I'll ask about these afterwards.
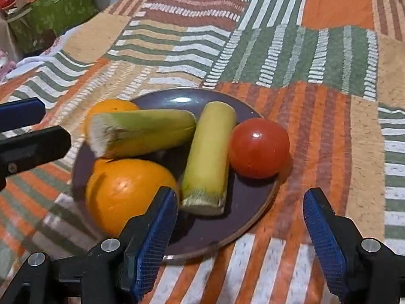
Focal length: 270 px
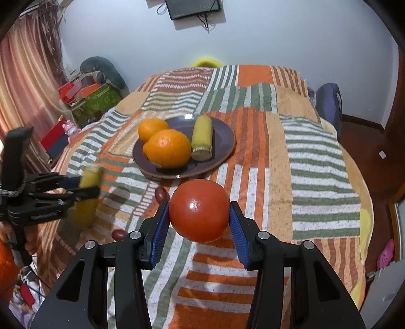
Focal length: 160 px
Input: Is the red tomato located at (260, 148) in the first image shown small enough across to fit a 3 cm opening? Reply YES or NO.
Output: NO.
